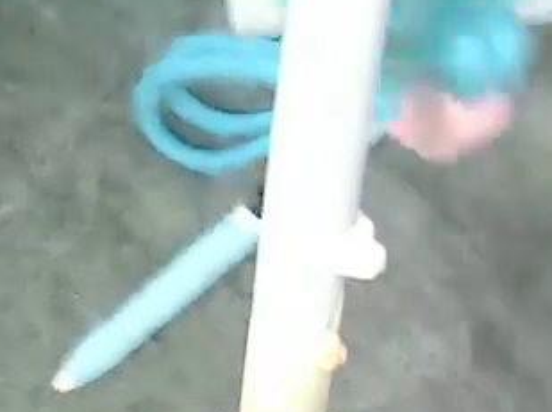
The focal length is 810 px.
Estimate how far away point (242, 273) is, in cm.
22.7
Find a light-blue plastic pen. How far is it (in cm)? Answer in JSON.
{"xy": [229, 241], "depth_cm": 22.0}
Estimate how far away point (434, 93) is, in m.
0.21
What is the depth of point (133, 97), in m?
0.21
